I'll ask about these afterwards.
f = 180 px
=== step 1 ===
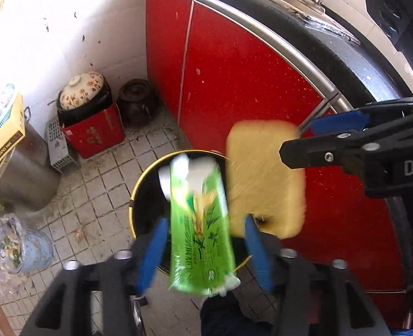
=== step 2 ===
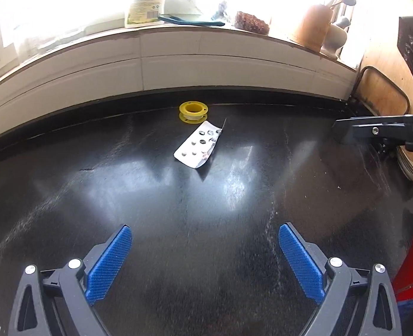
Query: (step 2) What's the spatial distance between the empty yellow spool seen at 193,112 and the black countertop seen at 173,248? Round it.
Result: around 27 cm
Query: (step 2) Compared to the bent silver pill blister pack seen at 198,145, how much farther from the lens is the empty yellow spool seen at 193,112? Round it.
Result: around 6 cm
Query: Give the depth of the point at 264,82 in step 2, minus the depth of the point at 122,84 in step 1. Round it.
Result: -45 cm
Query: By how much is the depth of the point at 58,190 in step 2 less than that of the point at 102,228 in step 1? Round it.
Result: 48 cm
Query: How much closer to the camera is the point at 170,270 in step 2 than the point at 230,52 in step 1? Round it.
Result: 15 cm
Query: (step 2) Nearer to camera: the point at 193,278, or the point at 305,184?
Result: the point at 193,278
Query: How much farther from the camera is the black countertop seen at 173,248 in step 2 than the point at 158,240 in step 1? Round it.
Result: 10 cm
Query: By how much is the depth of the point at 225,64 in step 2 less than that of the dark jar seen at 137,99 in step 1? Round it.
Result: 42 cm
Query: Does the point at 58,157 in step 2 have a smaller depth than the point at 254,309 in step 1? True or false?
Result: true
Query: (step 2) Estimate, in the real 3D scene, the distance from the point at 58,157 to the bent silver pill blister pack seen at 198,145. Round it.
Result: around 27 cm
